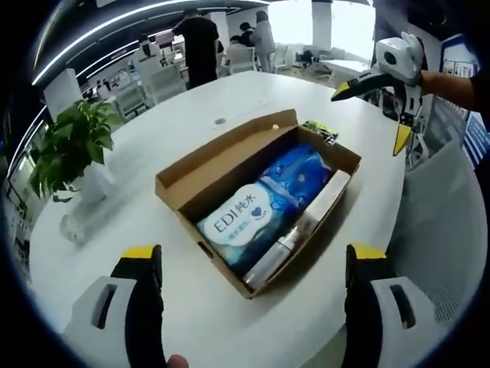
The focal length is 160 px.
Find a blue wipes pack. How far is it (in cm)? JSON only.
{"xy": [247, 224], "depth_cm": 21.9}
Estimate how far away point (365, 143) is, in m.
0.412
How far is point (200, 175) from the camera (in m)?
0.342
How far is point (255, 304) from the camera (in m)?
0.191
